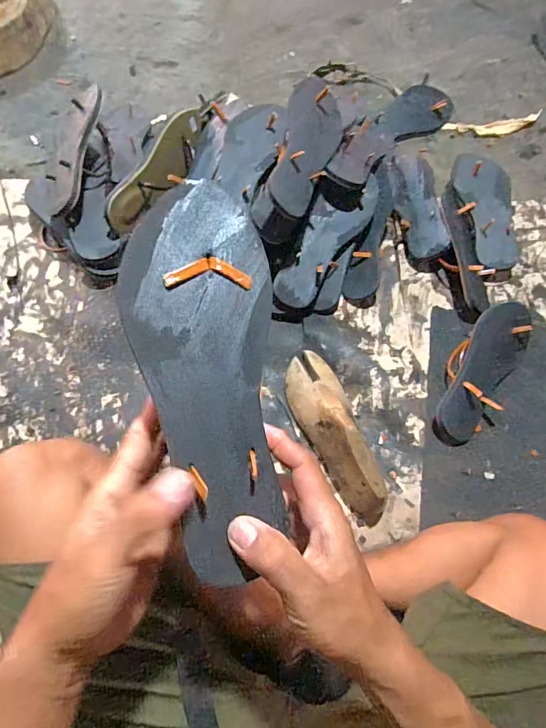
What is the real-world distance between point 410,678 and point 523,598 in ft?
0.73

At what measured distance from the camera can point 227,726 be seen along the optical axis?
376 mm

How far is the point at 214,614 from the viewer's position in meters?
0.41

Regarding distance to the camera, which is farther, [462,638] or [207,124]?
[207,124]

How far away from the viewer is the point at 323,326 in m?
0.68

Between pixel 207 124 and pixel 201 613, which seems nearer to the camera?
pixel 201 613

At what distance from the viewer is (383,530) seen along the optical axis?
0.59 meters

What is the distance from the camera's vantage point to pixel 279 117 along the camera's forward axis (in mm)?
657

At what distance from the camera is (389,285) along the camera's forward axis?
0.74 m

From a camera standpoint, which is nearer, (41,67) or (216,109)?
(216,109)

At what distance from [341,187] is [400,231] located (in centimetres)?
15.8

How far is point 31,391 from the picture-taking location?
64.1 centimetres

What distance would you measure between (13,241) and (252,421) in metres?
0.69

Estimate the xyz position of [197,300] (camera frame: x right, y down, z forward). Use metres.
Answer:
(-0.047, -0.040, 0.268)

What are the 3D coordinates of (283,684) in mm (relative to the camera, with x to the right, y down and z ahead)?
(10, 296, 399)

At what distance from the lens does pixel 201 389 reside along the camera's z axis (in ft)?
0.88

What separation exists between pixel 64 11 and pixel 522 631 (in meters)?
1.43

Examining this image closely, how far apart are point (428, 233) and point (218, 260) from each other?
55.4 cm

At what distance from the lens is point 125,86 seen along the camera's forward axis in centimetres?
89.6

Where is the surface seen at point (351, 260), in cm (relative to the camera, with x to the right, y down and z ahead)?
(12.9, -17.0, 70.6)

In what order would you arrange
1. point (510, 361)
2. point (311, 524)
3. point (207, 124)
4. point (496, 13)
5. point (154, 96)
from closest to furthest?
point (311, 524) < point (510, 361) < point (207, 124) < point (154, 96) < point (496, 13)

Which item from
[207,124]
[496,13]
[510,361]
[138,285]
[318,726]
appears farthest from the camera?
[496,13]

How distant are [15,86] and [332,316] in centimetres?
83.8
